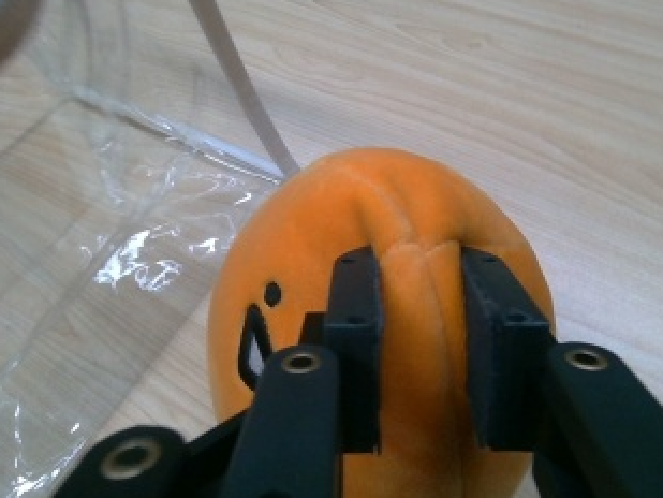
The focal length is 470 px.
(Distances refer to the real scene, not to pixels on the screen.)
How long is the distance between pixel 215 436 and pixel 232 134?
27.3 cm

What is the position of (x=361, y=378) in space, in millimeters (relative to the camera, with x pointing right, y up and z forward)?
(5, -20, 72)

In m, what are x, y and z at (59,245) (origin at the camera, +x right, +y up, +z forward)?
(-0.160, 0.002, 0.291)

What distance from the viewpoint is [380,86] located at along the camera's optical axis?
31.5 centimetres

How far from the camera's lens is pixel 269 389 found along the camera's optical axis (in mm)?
63

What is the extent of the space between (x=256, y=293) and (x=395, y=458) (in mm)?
67

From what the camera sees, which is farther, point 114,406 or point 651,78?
point 651,78

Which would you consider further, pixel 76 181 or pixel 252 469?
pixel 76 181

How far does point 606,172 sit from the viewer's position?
0.254m

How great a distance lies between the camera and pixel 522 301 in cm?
7.5

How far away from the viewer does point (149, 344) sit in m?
0.249

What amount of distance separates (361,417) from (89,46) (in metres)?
0.414

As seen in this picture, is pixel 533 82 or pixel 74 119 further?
pixel 74 119

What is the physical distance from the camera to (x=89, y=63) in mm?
375

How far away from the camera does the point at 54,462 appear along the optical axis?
228 mm

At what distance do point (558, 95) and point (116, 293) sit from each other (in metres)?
0.292

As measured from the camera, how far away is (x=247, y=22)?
37.3 centimetres
